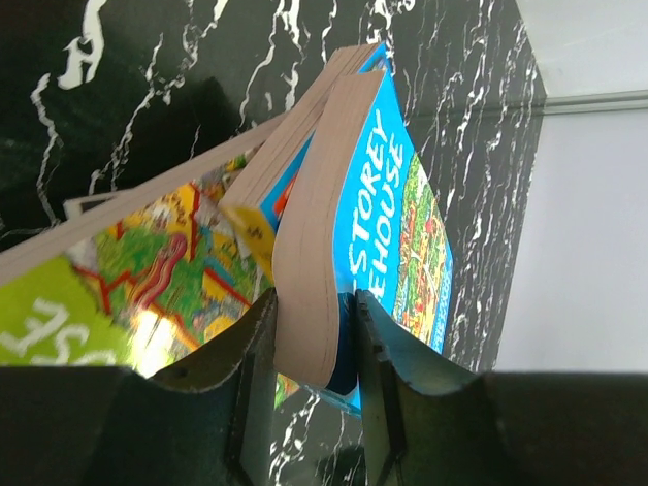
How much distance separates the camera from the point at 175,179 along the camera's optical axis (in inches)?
6.33

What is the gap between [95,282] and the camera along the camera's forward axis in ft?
0.437

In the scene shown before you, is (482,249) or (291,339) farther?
(482,249)

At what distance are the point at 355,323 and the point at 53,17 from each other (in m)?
0.180

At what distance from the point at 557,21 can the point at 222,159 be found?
0.710 m

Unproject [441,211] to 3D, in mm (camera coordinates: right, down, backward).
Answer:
(145, -40, -499)

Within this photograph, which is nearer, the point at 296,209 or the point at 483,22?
the point at 296,209

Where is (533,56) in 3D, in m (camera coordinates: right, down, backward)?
(0.387, -0.344, -0.734)

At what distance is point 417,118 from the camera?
0.424 meters

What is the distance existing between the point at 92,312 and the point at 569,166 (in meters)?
0.913

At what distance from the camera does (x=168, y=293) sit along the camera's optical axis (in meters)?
0.154

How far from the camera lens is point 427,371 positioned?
0.075 metres

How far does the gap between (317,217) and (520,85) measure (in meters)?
0.702

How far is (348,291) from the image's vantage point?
0.137 metres

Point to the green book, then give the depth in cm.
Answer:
[129, 263], 14.1 cm

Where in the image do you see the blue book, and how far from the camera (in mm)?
(391,223), 180 mm

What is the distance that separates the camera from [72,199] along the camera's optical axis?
0.185 m

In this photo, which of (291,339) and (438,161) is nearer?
(291,339)

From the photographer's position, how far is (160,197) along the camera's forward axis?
147mm
